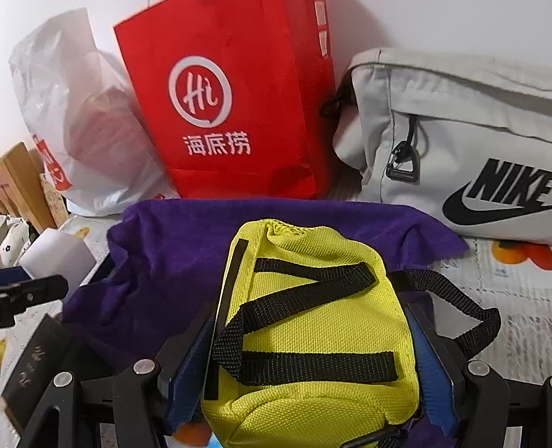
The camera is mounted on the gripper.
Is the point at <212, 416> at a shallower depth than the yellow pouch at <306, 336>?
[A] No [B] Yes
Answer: B
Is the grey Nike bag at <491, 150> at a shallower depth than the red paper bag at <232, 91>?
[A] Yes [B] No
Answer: A
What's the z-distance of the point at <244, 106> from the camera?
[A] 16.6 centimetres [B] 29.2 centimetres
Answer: B
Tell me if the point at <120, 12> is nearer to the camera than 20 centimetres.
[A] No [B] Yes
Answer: A
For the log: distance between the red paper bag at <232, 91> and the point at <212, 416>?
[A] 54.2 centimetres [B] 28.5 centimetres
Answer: B
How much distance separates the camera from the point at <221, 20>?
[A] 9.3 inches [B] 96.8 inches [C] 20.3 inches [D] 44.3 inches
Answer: A
